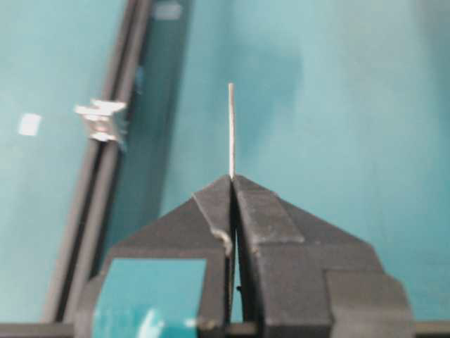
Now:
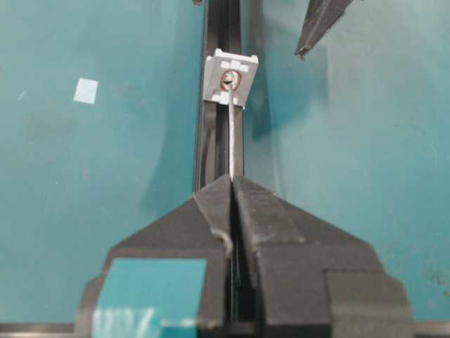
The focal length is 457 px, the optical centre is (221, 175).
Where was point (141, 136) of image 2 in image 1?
[64, 160]
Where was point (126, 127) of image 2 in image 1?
[54, 153]
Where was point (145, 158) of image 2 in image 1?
[65, 178]
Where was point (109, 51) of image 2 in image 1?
[51, 86]
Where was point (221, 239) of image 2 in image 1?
on the gripper
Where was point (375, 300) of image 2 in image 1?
on the gripper
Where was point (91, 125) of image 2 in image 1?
[28, 153]
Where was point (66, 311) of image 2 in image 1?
out of view
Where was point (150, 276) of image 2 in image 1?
on the gripper
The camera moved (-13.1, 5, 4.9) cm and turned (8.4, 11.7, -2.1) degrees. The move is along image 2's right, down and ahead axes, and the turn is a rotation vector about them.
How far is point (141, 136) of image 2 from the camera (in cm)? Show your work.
Match in image 1: (64, 160)
Lens distortion: small
With the camera's turn undone = (64, 160) rotated by (-8.4, -11.7, 2.1) degrees = (-52, 221)
Shift in x = -52 - 141 = -193 px
Pixels from centre = -52 - 221 = -273 px
Depth = (focal length · move right - pixels from centre · move ahead) / shift = (457 · (-13.1) - (-273) · 4.9) / (-193) = (-5986.7 - (-1337.7)) / (-193) = -4649 / (-193) = 24.1 cm
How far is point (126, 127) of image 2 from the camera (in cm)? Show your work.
Match in image 1: (54, 153)
Lens distortion: small
With the camera's turn undone = (54, 153) rotated by (-8.4, -11.7, 2.1) degrees = (-63, 213)
Shift in x = -63 - 126 = -189 px
Pixels from centre = -63 - 221 = -284 px
Depth = (focal length · move right - pixels from centre · move ahead) / shift = (457 · (-13.1) - (-284) · 4.9) / (-189) = (-5986.7 - (-1391.6)) / (-189) = -4595.1 / (-189) = 24.3 cm
